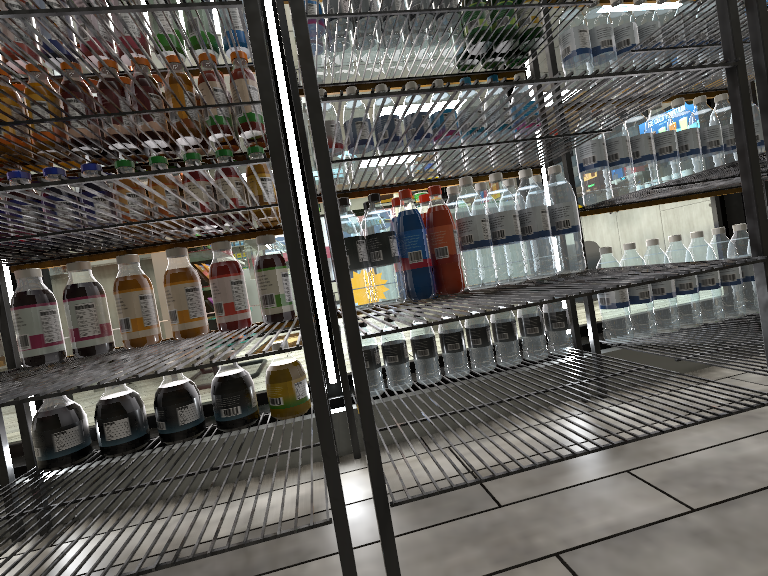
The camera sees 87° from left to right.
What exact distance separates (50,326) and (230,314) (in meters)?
0.406

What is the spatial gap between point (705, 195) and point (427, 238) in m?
1.040

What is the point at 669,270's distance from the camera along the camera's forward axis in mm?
707

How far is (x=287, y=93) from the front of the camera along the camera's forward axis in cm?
116.0

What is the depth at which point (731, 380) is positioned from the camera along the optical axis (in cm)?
122.0

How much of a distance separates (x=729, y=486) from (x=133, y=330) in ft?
4.172

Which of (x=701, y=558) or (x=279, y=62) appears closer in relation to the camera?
(x=701, y=558)

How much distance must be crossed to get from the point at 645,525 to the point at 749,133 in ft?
2.231

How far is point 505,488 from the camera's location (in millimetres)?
851

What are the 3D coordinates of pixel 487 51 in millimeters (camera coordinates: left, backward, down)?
(-280, -1093, -640)

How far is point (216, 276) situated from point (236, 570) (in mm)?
618

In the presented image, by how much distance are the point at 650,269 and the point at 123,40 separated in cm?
128.9

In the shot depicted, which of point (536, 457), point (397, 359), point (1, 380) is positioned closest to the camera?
point (1, 380)

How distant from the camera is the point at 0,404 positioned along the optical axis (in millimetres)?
483

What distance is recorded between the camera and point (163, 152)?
100.3 cm

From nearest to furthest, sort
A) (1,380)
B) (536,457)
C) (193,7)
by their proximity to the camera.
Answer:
(193,7) → (1,380) → (536,457)

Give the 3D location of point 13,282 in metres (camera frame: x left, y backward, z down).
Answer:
(0.951, -1.038, -0.014)

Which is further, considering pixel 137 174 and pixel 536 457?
pixel 536 457

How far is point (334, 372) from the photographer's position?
46.29 inches

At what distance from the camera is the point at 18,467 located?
3.380 ft

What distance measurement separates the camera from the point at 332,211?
556 mm

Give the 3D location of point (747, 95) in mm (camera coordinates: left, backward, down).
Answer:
(-609, -678, -323)
